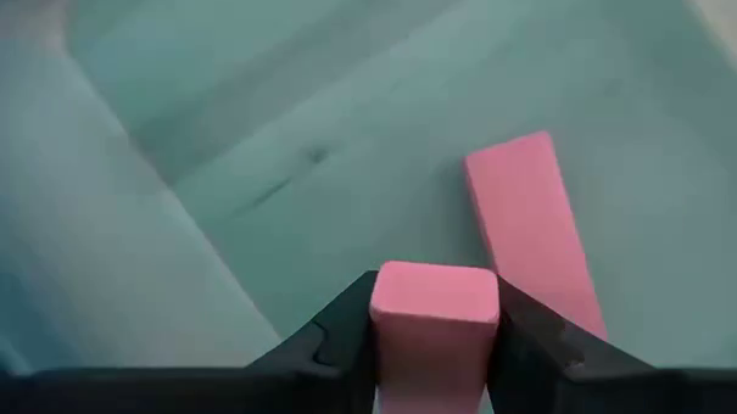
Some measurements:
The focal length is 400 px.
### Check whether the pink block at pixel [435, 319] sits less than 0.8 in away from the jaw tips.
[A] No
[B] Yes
A

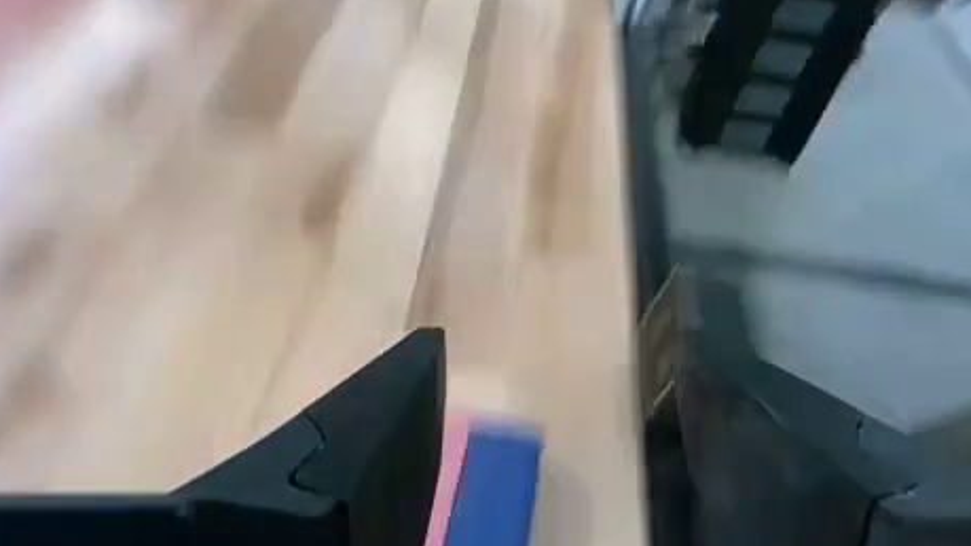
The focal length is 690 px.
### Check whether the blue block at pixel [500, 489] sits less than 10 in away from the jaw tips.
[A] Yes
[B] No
A

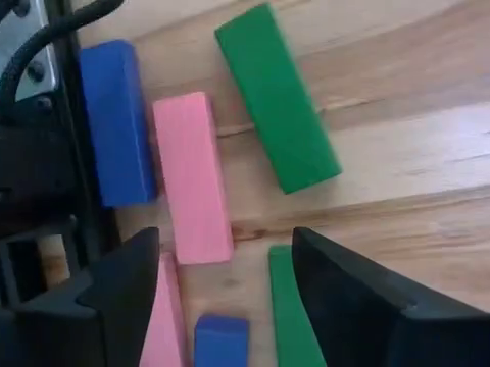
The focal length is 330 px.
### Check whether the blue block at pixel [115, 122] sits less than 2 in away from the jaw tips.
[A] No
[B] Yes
A

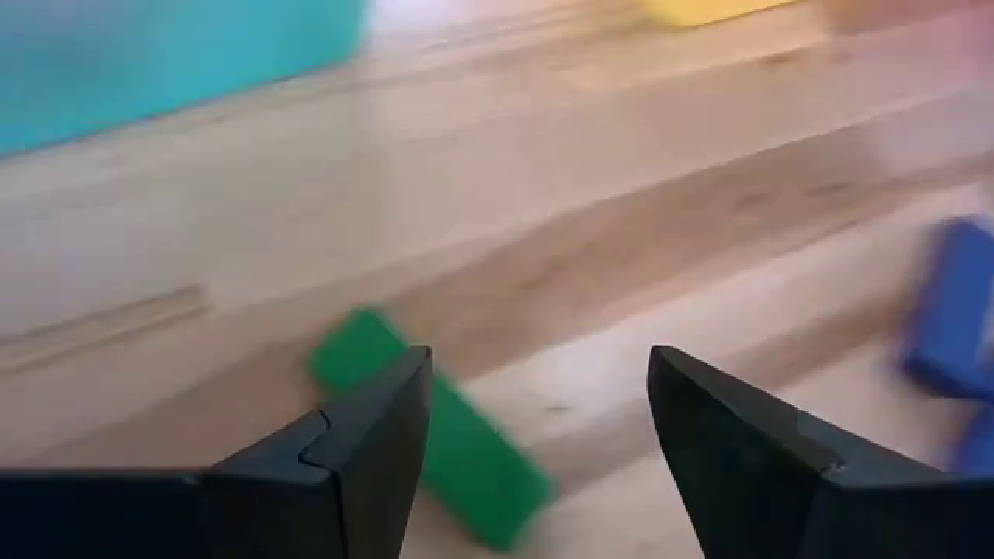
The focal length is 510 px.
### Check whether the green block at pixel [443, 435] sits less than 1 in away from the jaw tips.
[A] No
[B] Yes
A

